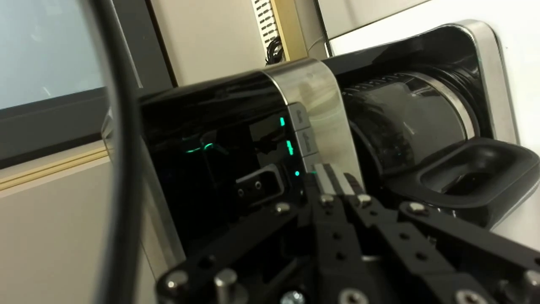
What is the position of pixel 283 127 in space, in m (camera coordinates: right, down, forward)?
(0.007, -0.015, 0.177)

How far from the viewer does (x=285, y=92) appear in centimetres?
18.1

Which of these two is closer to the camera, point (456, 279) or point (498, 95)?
point (456, 279)

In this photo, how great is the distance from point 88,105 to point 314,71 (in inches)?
16.03

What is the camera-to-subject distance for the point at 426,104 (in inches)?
11.15

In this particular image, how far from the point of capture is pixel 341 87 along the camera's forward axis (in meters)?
0.28

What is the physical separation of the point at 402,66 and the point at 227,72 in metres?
0.37

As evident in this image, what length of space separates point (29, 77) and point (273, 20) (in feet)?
1.40

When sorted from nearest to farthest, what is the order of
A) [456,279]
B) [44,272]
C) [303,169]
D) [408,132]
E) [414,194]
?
[456,279] → [303,169] → [414,194] → [408,132] → [44,272]

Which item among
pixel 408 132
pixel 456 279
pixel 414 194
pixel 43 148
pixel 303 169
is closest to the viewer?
pixel 456 279

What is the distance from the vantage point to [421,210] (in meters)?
0.12

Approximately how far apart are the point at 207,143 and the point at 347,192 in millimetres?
75

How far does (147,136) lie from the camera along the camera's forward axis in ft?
0.49

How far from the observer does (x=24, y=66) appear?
1.663ft

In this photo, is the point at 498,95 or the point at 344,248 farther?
the point at 498,95

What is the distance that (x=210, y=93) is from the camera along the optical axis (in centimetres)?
16.9

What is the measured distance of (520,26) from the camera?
281mm

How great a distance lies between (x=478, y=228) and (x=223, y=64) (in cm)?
55.6

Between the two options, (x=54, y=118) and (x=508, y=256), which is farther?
(x=54, y=118)

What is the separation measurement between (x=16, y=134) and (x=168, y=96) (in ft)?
1.29

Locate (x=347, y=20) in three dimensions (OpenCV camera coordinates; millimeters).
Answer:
(139, -242, 563)

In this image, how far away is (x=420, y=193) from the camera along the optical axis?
21.9cm

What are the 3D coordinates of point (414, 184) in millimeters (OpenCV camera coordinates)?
(107, 23, 229)
